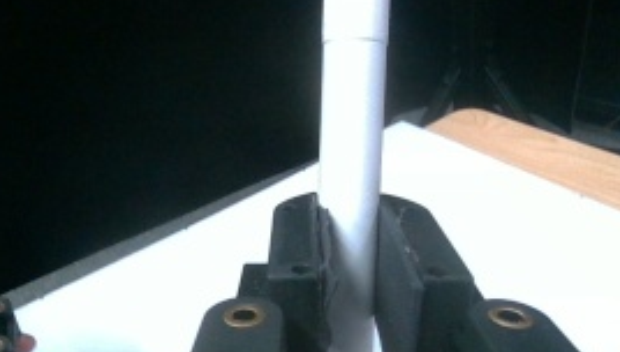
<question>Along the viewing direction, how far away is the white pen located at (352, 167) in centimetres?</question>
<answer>The camera depth at the white pen located at (352, 167) is 8.6 centimeters.</answer>
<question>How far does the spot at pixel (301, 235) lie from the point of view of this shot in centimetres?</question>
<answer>Seen from the camera, the spot at pixel (301, 235) lies at a depth of 8.2 centimeters.</answer>
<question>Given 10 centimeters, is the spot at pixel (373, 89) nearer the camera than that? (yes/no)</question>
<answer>yes</answer>
